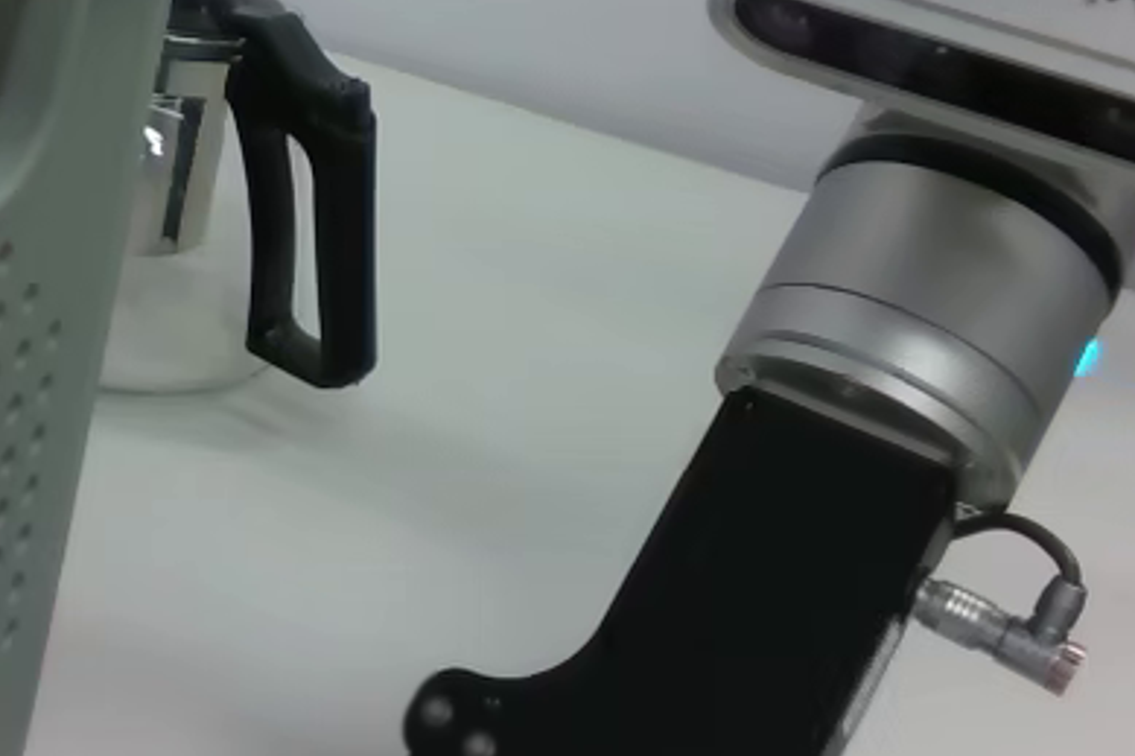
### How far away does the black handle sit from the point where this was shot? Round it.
19 inches

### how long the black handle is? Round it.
4 inches

